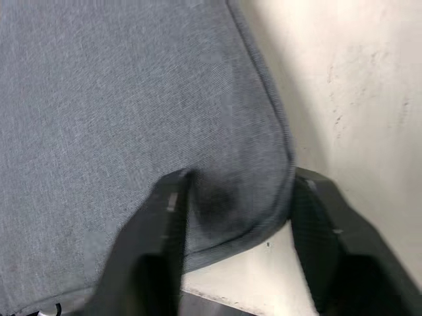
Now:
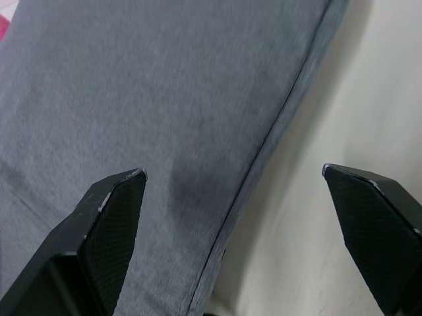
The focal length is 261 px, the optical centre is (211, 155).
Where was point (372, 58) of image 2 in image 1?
out of view
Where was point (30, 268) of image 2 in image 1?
on the gripper
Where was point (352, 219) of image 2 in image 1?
on the gripper
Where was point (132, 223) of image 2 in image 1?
on the gripper
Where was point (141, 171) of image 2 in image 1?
on the gripper
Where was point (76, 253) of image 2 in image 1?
on the gripper
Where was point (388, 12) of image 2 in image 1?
out of view
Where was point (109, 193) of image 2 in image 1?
on the gripper
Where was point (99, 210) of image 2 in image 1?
on the gripper
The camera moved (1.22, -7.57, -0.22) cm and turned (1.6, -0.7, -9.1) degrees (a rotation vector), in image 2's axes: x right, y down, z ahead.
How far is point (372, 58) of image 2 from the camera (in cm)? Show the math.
In image 1: out of view, so can't triangulate
Depth ≈ 13.2 cm
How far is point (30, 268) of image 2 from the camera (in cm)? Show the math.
In image 1: it moves with the camera, so can't triangulate
Depth ≈ 5.4 cm
